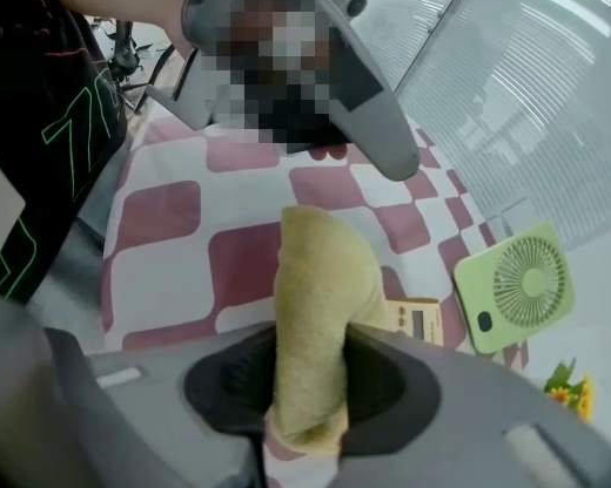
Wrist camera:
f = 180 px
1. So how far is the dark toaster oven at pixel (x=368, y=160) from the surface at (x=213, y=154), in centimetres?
I don't see the dark toaster oven anywhere in the frame.
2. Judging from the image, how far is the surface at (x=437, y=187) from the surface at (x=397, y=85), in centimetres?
95.6 cm
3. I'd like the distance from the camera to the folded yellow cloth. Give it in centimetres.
9.3 cm
